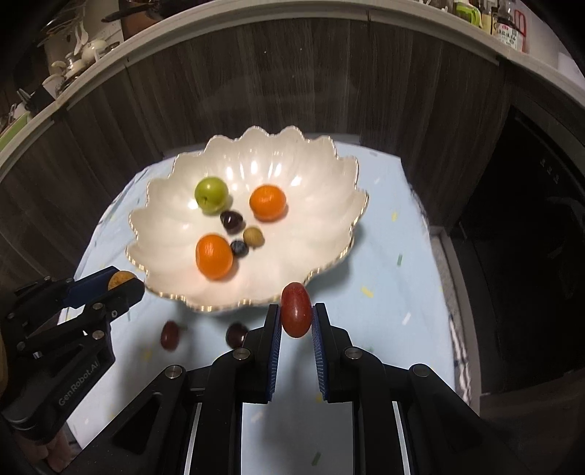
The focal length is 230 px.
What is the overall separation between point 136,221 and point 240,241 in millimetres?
141

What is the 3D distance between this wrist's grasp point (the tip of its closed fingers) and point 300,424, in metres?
0.12

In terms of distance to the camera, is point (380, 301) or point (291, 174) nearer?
point (380, 301)

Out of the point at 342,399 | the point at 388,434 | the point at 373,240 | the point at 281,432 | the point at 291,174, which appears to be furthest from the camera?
the point at 291,174

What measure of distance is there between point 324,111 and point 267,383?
21.91 inches

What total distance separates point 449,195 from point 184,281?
2.580ft

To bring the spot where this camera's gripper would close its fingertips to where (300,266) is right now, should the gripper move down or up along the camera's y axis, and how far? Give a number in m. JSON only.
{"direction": "up", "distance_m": 0.022}

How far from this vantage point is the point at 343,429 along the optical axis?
151 millimetres

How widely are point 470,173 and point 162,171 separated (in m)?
0.83

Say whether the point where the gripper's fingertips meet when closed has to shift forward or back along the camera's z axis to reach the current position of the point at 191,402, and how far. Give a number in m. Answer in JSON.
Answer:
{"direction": "back", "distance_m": 0.072}

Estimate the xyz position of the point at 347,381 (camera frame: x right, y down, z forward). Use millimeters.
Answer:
(17, 42, 64)

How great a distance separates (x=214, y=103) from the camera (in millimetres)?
444

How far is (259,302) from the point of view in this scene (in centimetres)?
16.8

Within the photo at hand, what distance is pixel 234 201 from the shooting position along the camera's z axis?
0.31 m

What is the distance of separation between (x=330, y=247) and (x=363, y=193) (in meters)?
0.06

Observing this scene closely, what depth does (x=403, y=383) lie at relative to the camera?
61 mm

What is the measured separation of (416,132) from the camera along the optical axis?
468 mm

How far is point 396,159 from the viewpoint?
337mm

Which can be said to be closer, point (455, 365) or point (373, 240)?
point (455, 365)

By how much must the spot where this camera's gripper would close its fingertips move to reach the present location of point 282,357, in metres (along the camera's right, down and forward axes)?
(-0.013, 0.063, 0.067)

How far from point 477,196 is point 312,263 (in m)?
0.65

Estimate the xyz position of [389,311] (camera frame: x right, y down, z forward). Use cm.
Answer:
(9.5, 6.0, 20.9)

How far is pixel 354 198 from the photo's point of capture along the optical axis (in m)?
0.23

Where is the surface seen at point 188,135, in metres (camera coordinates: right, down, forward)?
(-0.299, -0.327, 0.518)

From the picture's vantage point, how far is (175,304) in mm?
234

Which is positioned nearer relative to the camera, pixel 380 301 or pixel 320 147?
pixel 380 301

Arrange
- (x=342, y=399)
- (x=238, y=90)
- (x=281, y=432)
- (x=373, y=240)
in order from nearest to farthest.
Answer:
1. (x=342, y=399)
2. (x=281, y=432)
3. (x=373, y=240)
4. (x=238, y=90)
